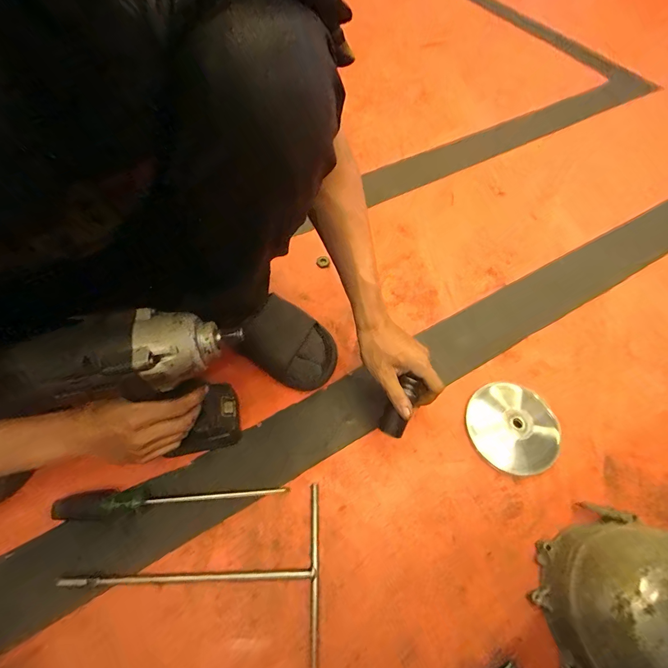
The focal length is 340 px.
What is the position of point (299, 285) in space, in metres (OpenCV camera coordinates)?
(-0.064, -0.089, 0.639)

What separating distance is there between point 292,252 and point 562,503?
586mm

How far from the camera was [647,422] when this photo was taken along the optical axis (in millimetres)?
530

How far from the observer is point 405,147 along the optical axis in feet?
2.768

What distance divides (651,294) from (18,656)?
3.544ft

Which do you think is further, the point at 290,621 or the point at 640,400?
the point at 640,400

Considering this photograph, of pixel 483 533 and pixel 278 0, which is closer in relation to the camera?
pixel 278 0

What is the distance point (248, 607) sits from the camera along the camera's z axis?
1.335 ft

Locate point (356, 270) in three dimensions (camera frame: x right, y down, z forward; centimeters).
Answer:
(2.8, -7.7, 41.8)

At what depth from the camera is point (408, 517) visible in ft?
1.493

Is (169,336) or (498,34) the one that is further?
(498,34)

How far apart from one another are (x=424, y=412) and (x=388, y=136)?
67.1 centimetres

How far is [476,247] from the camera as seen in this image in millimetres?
702

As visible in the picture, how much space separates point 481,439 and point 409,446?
104 mm

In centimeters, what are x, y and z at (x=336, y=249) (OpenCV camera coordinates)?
(0.4, -10.4, 42.7)

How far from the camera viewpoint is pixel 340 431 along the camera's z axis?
517 mm

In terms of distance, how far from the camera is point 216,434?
1.473 feet

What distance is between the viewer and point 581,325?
607 millimetres

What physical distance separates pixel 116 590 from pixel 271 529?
0.619 feet

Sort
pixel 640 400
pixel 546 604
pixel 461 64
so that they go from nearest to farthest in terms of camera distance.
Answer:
pixel 546 604
pixel 640 400
pixel 461 64

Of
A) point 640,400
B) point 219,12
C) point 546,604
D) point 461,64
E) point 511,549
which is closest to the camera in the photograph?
point 219,12

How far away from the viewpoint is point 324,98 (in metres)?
0.211

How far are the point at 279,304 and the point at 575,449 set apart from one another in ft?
1.600
